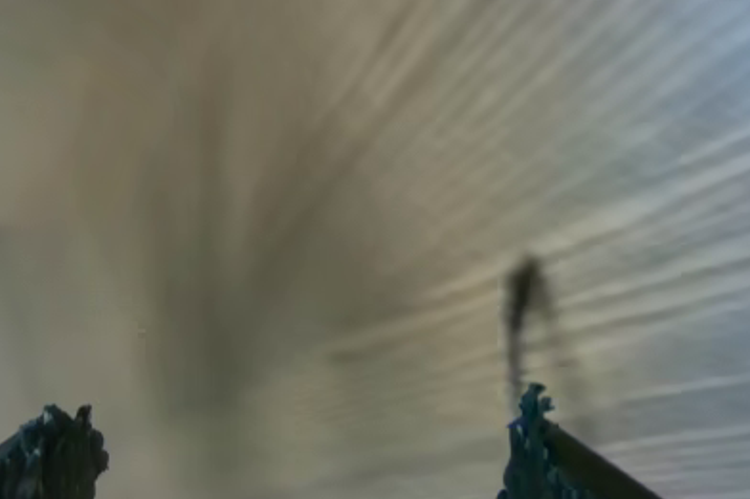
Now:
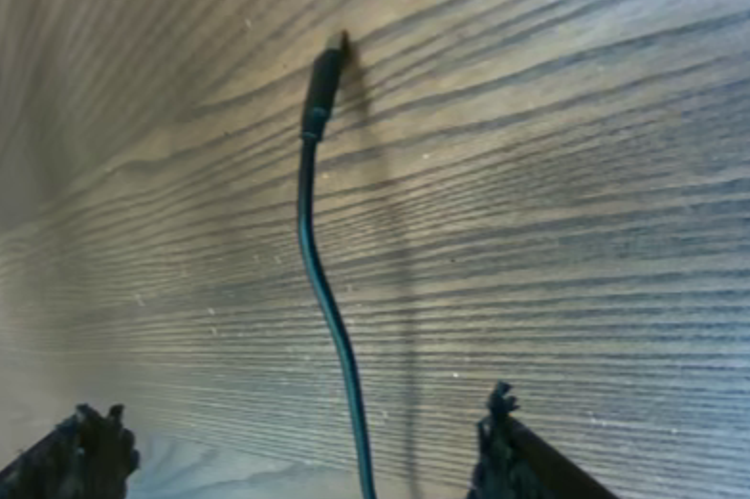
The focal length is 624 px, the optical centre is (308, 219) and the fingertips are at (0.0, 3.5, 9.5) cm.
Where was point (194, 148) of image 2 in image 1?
[398, 337]
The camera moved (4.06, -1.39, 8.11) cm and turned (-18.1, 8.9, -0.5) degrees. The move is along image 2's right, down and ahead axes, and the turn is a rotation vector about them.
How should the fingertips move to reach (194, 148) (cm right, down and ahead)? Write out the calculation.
Match in image 1: (398, 337)
Lens distortion: small
Corrected for the turn = (398, 337) rotated by (18.1, -8.9, 0.5) degrees = (299, 138)
Parallax in x = 299 - 194 = 105 px
Pixels from centre = 299 - 308 = -9 px
Depth = (focal length * move right - pixels from centre * move ahead) / parallax = (624 * 4.06 - (-9) * 8.11) / 105 = (2533.44 - (-72.99)) / 105 = 2606.43 / 105 = 24.8 cm
Right of the camera = (x - centre x) * depth / focal length = (194 - 308) * 24.8 / 624 = -4.5 cm
Down from the camera = (y - centre y) * depth / focal length = (148 - 219) * 24.8 / 624 = -2.8 cm
Offset = (right, down, depth) - fingertips = (-4.5, -2.8, 24.8) - (0.0, 3.5, 9.5) = (-4.5, -6.3, 15.3) cm
If I closed now, would that point be between the fingertips? no
